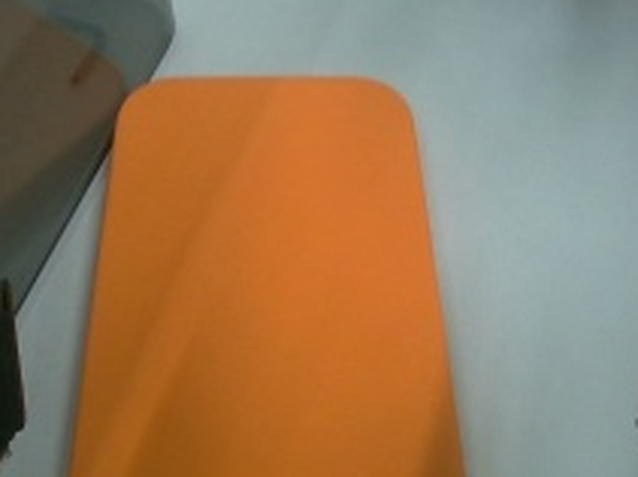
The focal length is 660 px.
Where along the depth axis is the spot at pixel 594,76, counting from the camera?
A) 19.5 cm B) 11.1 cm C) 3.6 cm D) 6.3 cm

A)

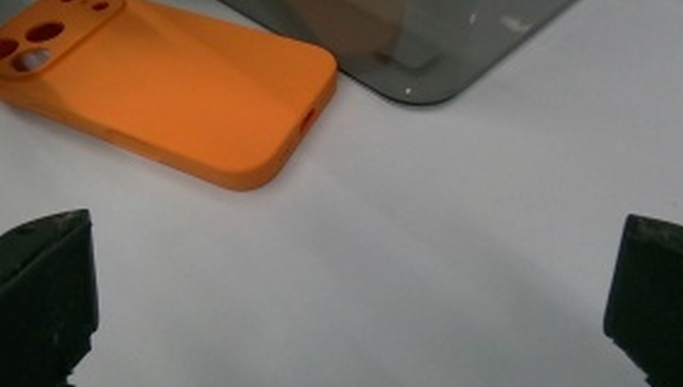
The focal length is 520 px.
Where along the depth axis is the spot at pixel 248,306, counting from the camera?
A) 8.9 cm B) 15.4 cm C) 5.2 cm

B)

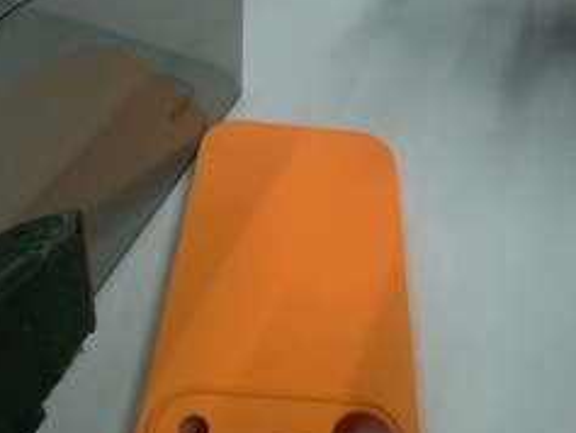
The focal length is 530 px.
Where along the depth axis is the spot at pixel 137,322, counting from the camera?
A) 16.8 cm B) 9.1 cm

A)

